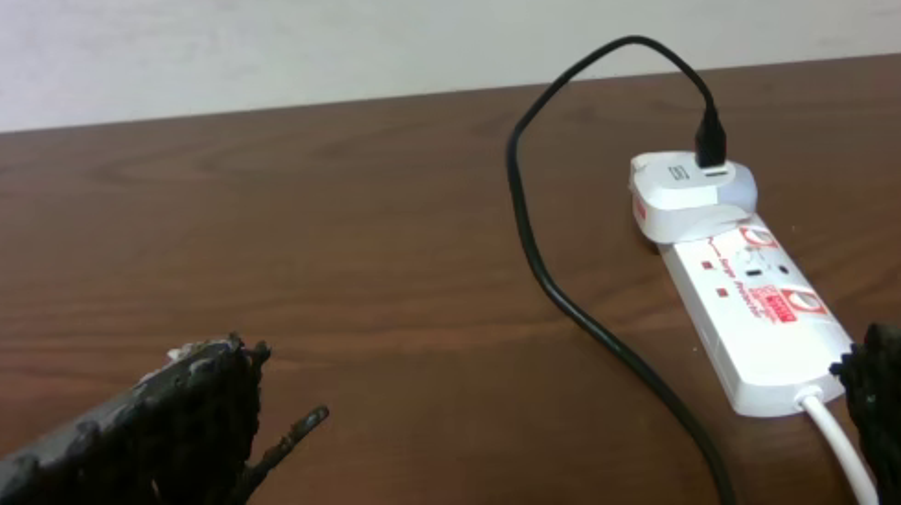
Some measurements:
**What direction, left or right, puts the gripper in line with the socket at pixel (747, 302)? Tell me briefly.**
Hmm, right.

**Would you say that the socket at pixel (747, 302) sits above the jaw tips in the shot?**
Yes.

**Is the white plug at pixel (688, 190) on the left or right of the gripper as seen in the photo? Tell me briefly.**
I'd say right.

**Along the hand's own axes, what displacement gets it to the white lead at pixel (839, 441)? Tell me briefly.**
Go 126 mm right, 136 mm down and 109 mm forward.

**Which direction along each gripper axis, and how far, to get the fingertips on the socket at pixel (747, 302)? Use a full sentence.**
Move the gripper 106 mm right, 118 mm down and 181 mm forward.

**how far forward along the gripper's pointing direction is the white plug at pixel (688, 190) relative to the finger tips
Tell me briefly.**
237 mm in the pointing direction.

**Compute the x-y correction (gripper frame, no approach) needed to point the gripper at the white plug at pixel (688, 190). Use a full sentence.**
It's 84 mm right and 81 mm down in the gripper's frame.

